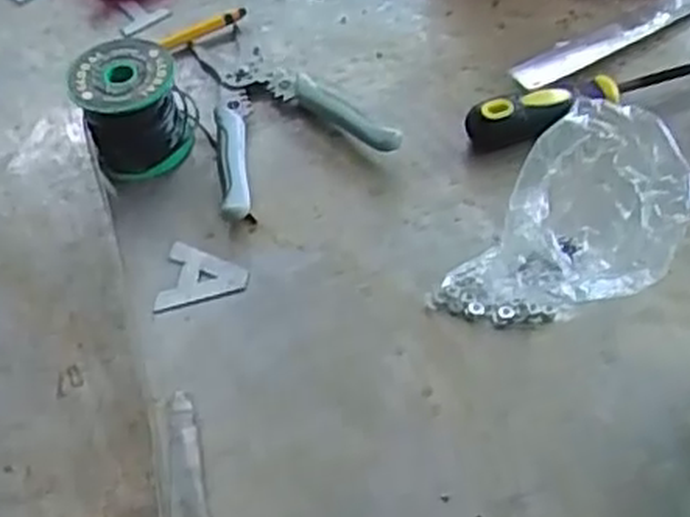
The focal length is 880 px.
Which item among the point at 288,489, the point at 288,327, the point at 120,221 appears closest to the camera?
the point at 288,489

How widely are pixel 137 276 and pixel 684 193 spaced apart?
1.066 feet

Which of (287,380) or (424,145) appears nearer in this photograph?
(287,380)

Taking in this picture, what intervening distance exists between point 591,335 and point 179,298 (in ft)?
0.81

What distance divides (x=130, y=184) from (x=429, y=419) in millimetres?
269

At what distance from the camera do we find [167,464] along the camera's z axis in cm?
47.9

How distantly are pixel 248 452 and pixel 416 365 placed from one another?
0.11 m

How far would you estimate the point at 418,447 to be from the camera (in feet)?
1.57

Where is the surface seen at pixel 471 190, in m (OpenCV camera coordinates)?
(0.084, -0.045, 0.590)

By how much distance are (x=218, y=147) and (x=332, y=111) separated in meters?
0.09

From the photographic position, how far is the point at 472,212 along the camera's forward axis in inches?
22.78

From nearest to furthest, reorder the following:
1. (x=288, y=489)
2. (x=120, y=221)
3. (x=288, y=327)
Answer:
1. (x=288, y=489)
2. (x=288, y=327)
3. (x=120, y=221)

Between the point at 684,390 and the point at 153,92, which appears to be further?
the point at 153,92

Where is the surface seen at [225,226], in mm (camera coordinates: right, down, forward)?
(-79, -21, 585)

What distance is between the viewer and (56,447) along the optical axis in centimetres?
49.1

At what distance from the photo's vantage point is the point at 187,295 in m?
0.55

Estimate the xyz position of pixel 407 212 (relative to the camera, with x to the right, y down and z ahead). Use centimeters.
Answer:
(4.1, -3.0, 57.7)

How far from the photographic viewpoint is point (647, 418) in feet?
1.57

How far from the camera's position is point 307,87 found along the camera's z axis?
646 mm

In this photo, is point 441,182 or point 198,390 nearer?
point 198,390

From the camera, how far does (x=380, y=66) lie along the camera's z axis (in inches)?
26.44

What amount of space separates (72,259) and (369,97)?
24.3cm

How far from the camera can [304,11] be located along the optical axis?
72.4 centimetres
